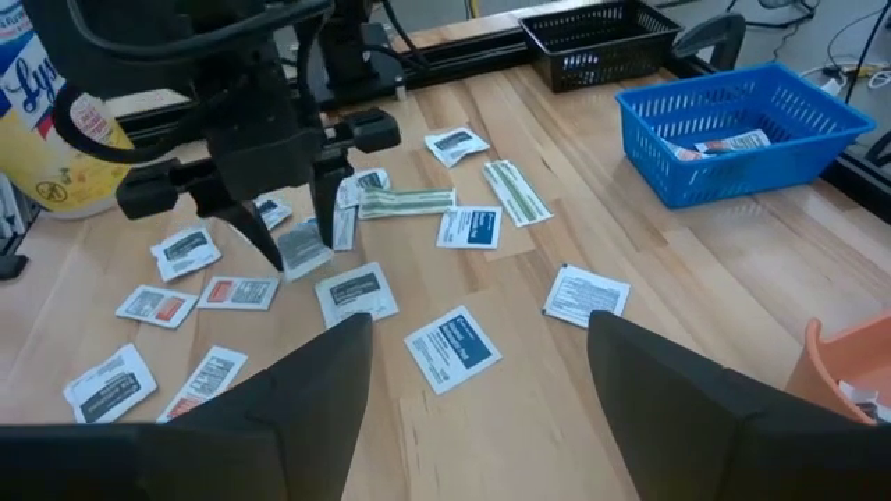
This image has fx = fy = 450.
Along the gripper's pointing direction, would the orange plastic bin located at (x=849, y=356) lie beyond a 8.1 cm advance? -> yes
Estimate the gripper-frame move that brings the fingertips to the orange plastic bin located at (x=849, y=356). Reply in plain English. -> The fingertips will meet the orange plastic bin located at (x=849, y=356) after a gripper-frame move of 20.9 cm right, 8.1 cm down and 11.0 cm forward.
